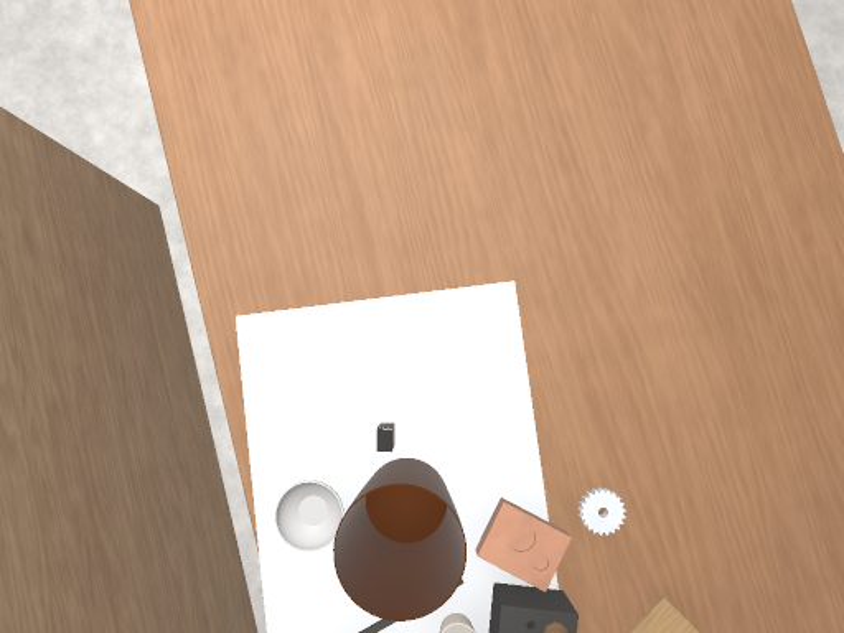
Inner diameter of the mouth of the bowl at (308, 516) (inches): 3
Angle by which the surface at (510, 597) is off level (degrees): 90
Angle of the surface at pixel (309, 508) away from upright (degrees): 89
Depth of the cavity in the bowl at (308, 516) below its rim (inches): 1
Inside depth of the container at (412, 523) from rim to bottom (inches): 8
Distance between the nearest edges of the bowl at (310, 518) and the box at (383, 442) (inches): 3
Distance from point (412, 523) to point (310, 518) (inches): 5
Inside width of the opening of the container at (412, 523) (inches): 5
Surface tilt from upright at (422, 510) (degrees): 90
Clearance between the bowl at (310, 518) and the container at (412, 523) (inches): 1
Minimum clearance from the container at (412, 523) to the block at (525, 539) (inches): 2
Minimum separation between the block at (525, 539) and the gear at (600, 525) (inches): 1
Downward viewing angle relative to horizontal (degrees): 85
